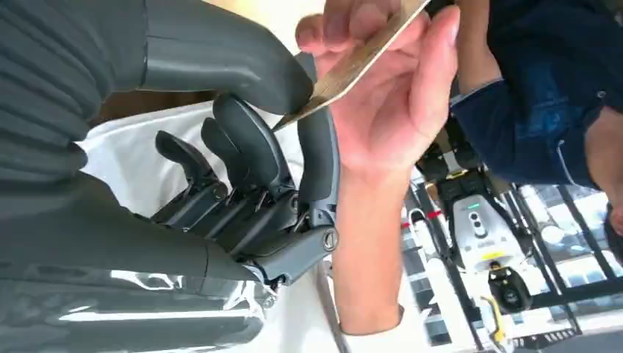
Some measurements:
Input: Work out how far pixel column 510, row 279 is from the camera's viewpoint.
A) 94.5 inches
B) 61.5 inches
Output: B)
